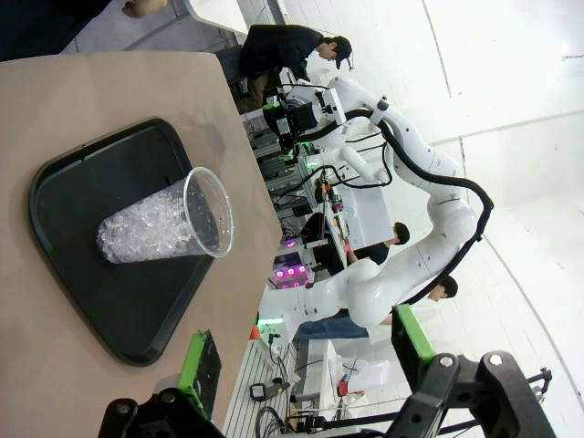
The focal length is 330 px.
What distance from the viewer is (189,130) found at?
59.8cm

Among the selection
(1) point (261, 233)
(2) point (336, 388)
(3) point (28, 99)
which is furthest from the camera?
(2) point (336, 388)

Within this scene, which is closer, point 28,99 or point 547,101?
point 28,99

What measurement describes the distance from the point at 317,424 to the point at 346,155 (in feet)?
6.357

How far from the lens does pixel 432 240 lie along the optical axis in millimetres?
820

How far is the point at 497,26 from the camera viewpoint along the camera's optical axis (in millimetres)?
2781

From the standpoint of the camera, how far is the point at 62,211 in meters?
0.290

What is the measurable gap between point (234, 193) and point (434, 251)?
1.740 ft

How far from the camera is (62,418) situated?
0.228 metres

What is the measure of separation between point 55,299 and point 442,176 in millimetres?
727

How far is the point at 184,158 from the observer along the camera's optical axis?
0.548 metres

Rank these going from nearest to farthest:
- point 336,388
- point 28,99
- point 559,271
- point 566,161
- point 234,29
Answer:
point 28,99, point 234,29, point 336,388, point 559,271, point 566,161

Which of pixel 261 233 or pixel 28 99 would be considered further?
pixel 261 233

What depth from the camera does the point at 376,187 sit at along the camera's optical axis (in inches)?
102.74

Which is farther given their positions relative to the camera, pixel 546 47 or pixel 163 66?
pixel 546 47

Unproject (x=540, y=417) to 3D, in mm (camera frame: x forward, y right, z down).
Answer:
(62, 66, 49)

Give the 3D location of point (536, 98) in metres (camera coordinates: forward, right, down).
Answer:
(3.106, 2.986, -1.744)

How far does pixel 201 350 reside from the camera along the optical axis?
0.385ft

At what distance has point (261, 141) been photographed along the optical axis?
2.703 meters

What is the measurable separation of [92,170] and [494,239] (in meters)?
4.117

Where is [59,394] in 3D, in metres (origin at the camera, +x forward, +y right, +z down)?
(0.236, -0.236, 0.156)

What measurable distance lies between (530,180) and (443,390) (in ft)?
15.728

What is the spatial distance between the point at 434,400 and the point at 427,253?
809mm
